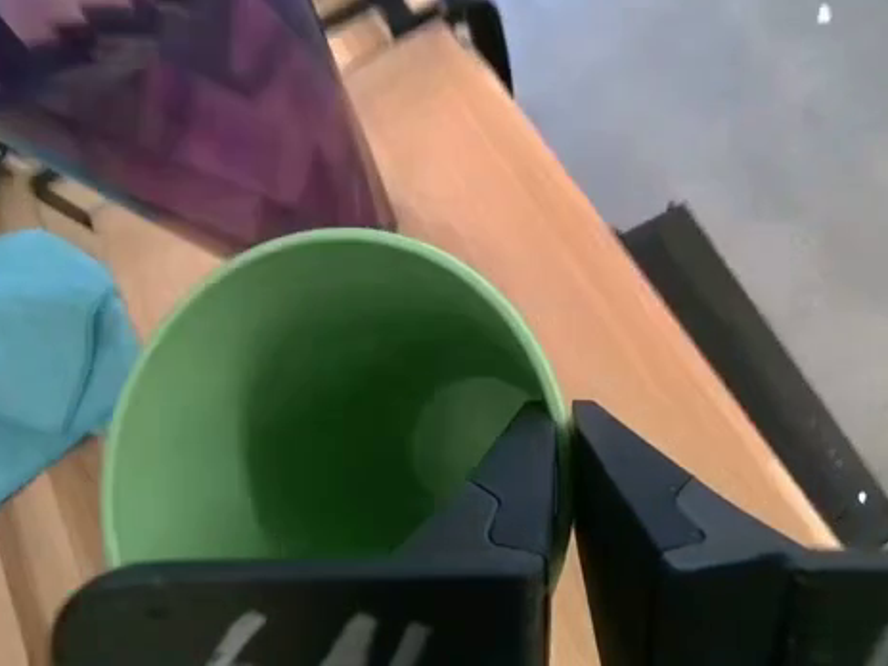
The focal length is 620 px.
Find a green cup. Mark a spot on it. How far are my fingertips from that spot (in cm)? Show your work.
Where the fingertips would meet: pixel (568, 428), depth ≈ 10.9 cm
Green cup: pixel (339, 370), depth ≈ 14.3 cm
Ahead = object depth - fingertip depth = 14.3 - 10.9 = 3.4 cm
Right of the fingertips ≈ -4.9 cm
Down from the fingertips ≈ -0.8 cm
Total distance = sqrt(ahead^2 + right^2 + down^2) = sqrt(3.4^2 + (-4.9)^2 + (-0.8)^2) = 6.0 cm
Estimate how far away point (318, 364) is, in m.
0.138
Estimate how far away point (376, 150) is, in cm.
29.3
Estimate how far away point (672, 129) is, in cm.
144.3
